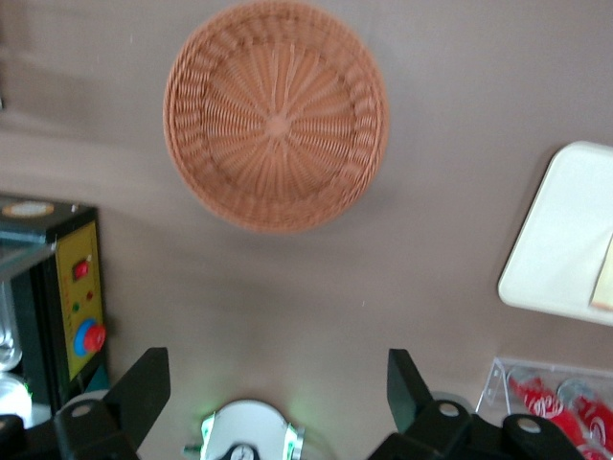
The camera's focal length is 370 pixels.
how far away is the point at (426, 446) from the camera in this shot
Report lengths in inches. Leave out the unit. 3.4
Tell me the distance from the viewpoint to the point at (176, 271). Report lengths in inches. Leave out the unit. 24.6
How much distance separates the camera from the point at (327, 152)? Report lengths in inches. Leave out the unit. 21.0
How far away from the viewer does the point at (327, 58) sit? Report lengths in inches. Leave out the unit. 19.2
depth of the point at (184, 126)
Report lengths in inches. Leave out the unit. 19.8
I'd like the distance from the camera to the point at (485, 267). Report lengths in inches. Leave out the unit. 23.7
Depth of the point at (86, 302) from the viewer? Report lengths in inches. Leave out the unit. 23.1
